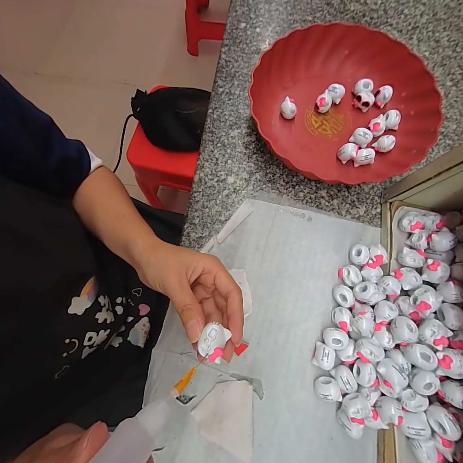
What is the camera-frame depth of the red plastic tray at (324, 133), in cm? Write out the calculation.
Edges: (249, 100), (441, 100)
Physical size parallel to the image plane ≈ 27.4 cm
Apparent size = 441 − 249 = 192 px
Focal length ≈ 220 px
Depth = focal length × physical size / apparent size = 220 × 27.4 / 192 = 31.4 cm
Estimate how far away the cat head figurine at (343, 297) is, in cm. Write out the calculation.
Edges: (343, 284), (343, 307)
Physical size parallel to the image plane ≈ 2.7 cm
Apparent size = 307 − 284 = 23 px
Depth = focal length × physical size / apparent size = 220 × 2.7 / 23 = 25.8 cm
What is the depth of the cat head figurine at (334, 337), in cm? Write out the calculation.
Edges: (322, 339), (349, 339)
Physical size parallel to the image plane ≈ 3.1 cm
Apparent size = 349 − 322 = 27 px
Depth = focal length × physical size / apparent size = 220 × 3.1 / 27 = 25.3 cm
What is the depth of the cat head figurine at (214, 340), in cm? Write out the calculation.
Edges: (220, 324), (205, 358)
Physical size parallel to the image plane ≈ 2.8 cm
Apparent size = √((220 − 205)² + (358 − 324)²) = 37 px
Depth = focal length × physical size / apparent size = 220 × 2.8 / 37 = 16.6 cm
